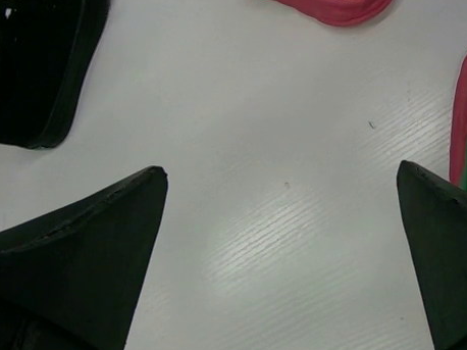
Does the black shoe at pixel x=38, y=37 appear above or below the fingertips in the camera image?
above
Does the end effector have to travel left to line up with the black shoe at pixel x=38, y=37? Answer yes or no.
yes
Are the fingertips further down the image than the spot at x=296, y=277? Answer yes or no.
no
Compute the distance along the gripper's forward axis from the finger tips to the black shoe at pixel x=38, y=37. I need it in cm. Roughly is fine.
25
